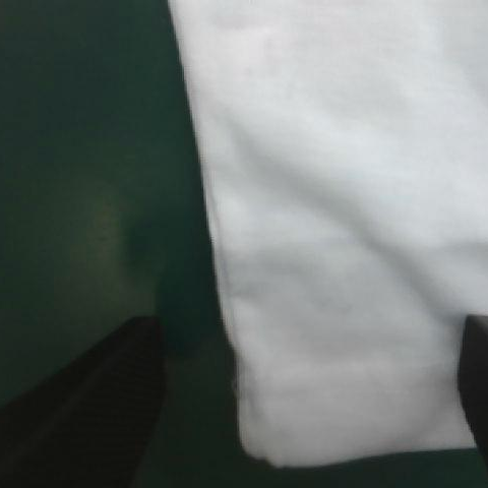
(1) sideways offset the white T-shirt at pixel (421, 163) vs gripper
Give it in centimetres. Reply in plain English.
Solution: Looks like 2.5 centimeters right.
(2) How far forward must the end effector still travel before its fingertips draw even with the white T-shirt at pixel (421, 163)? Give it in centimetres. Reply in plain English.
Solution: It's 1.4 centimeters.
